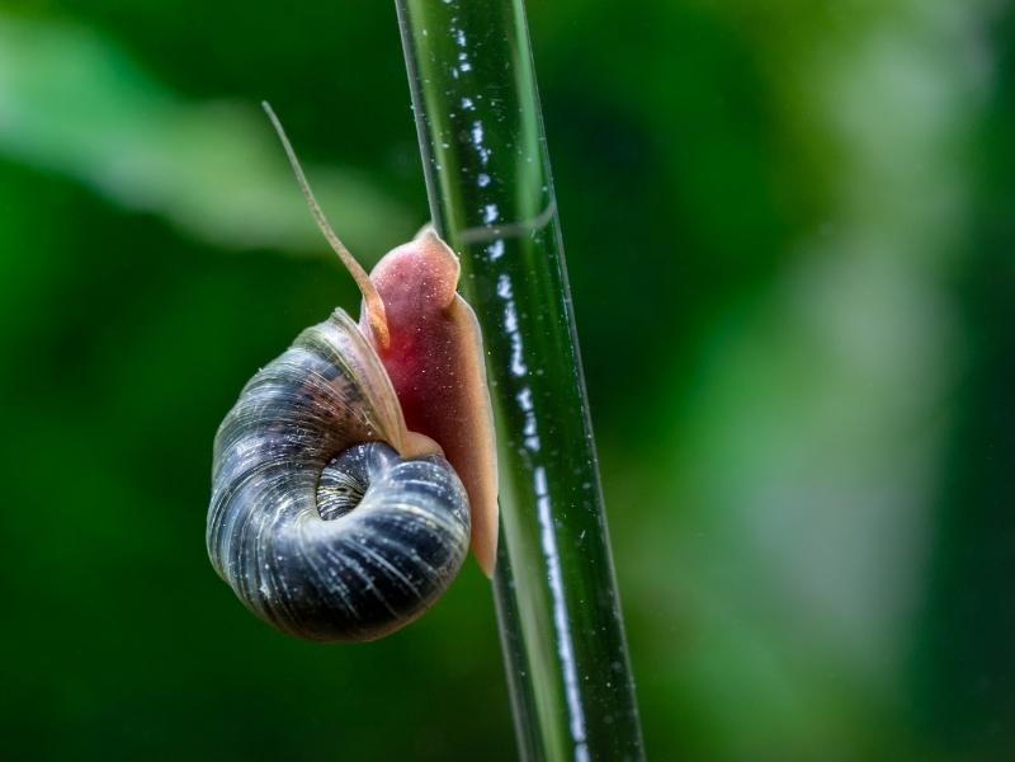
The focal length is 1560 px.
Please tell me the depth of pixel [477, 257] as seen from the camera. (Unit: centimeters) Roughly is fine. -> Its depth is about 8 cm.
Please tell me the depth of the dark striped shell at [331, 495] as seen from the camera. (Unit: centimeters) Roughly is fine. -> Its depth is about 8 cm.
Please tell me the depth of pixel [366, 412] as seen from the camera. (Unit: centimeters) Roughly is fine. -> Its depth is about 8 cm.
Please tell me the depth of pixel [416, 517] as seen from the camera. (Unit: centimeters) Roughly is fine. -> Its depth is about 7 cm.
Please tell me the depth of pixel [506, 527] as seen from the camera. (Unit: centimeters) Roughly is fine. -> Its depth is about 8 cm.
